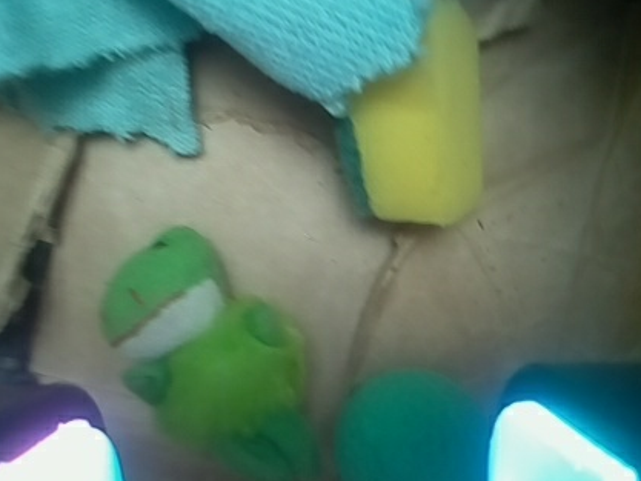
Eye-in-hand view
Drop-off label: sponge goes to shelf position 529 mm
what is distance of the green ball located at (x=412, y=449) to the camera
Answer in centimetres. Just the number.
13.6

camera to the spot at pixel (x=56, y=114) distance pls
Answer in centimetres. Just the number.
14.8

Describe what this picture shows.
A green plush frog, a yellow sponge, a turquoise cloth and a round green object lie on a worn tan surface, with glowing gripper fingertips at the bottom corners.

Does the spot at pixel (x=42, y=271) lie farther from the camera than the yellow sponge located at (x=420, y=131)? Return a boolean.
True

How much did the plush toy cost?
Can't tell from the photo

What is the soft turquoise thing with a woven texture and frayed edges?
A piece of cloth

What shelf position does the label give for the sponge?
The label gives a shelf position of 529 mm.

